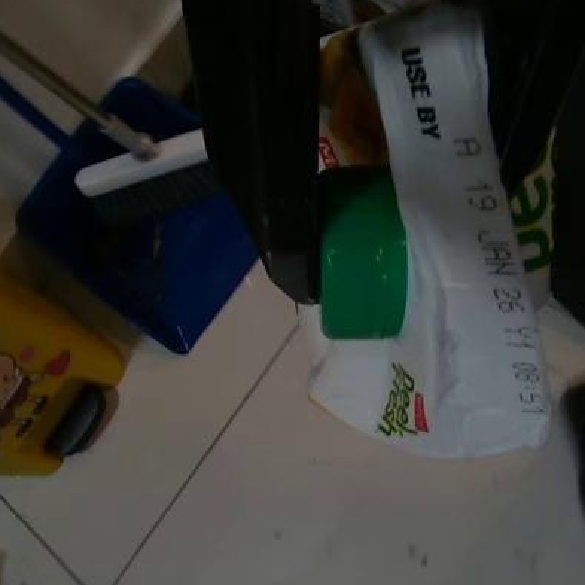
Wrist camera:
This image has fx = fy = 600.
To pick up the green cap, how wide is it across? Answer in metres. Approximately 0.011 m
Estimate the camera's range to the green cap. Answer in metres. Approximately 0.081 m
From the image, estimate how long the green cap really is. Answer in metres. Approximately 0.025 m
